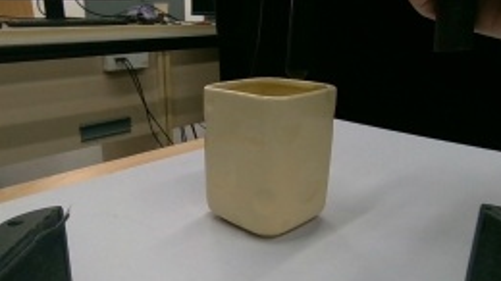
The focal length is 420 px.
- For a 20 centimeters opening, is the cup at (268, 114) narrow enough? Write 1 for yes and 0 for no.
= 1
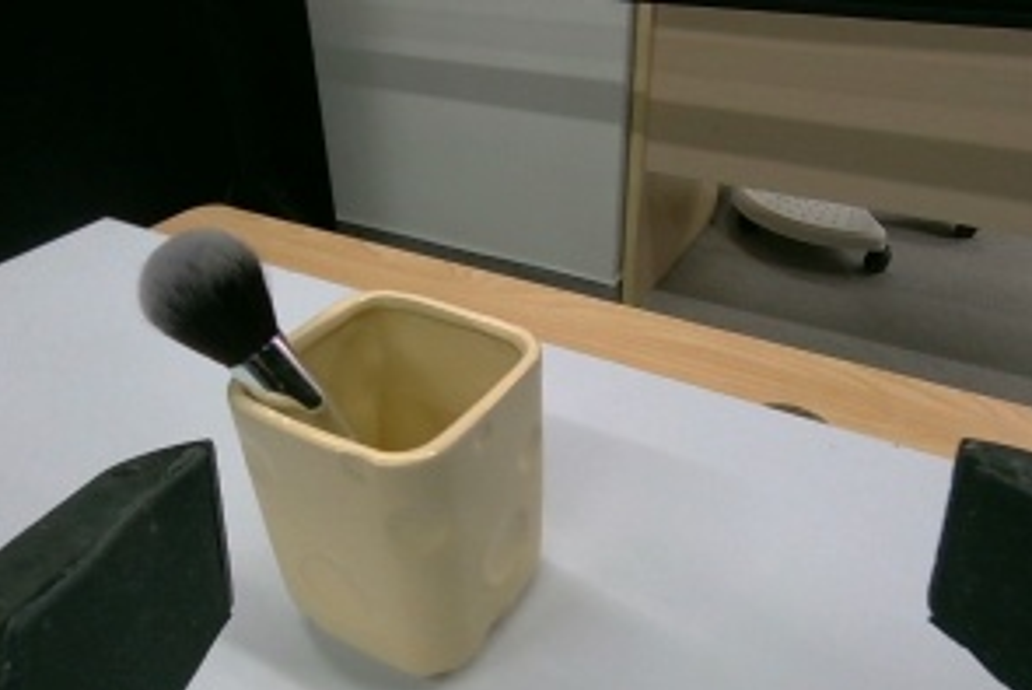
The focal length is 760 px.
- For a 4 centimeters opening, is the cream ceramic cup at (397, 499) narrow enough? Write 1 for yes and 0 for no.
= 0
